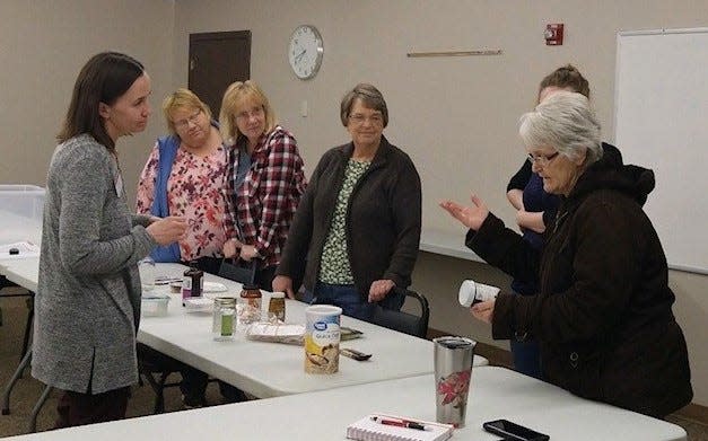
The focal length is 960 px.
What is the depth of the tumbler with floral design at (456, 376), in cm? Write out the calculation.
Edges: (454, 336), (454, 427)
Real size ≈ 19.5 cm
Size in pixels = 427 − 336 = 91 px
Distance from the camera = focal length × real size ÷ size in pixels = 960 × 19.5 ÷ 91 = 205.7 cm
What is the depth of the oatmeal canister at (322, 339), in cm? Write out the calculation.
Edges: (323, 304), (320, 374)
Real size ≈ 17.9 cm
Size in pixels = √((323 − 320)² + (374 − 304)²) = 70 px
Distance from the camera = focal length × real size ÷ size in pixels = 960 × 17.9 ÷ 70 = 245.5 cm
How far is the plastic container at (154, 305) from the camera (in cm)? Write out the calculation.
Edges: (141, 305), (168, 305)
Real size ≈ 9.2 cm
Size in pixels = 168 − 141 = 27 px
Distance from the camera = focal length × real size ÷ size in pixels = 960 × 9.2 ÷ 27 = 327.1 cm
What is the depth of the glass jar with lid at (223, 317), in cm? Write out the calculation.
Edges: (225, 296), (224, 338)
Real size ≈ 12.9 cm
Size in pixels = √((225 − 224)² + (338 − 296)²) = 42 px
Distance from the camera = focal length × real size ÷ size in pixels = 960 × 12.9 ÷ 42 = 294.9 cm
